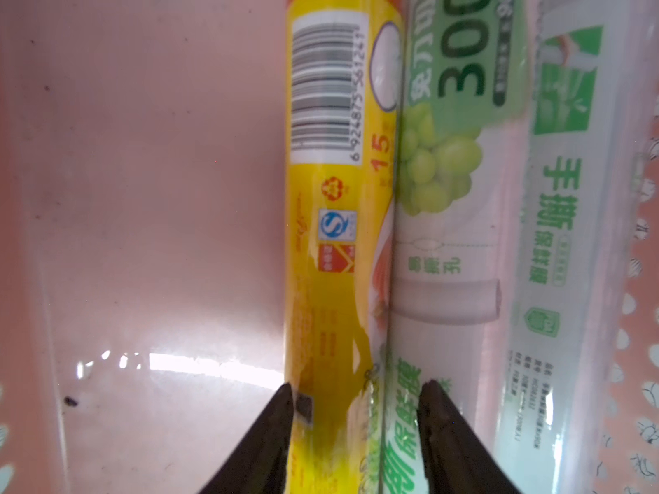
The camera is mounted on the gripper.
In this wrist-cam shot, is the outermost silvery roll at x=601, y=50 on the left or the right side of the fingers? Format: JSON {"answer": "right"}
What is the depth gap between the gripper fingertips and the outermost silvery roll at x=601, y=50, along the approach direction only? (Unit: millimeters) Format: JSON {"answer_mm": 46}
